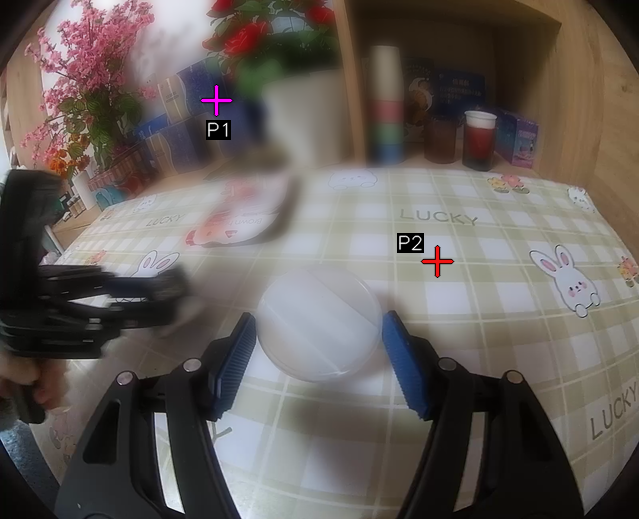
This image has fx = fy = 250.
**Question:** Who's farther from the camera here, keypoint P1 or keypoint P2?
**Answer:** Keypoint P1.

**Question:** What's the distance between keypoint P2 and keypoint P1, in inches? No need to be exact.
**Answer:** 27 inches.

